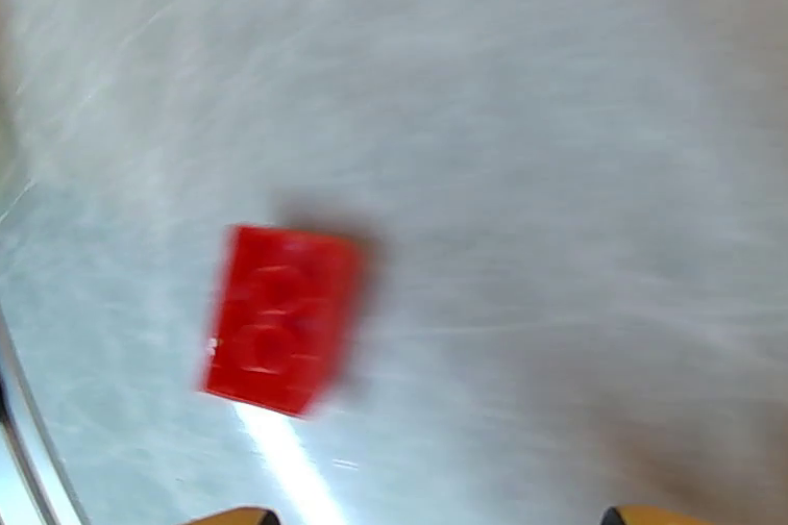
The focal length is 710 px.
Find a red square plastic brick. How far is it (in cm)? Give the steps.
Pixel: (288, 291)
Edges: (265, 407), (300, 233)
Size in the image = sqrt((300 - 265)**2 + (407 - 233)**2) = 177 px
Actual size ~ 4.8 cm
Depth = focal length * actual size / size in the image = 710 * 4.8 / 177 = 19.3 cm
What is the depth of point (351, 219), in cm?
21.0
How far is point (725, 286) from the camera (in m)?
0.183
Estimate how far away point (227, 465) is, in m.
0.194
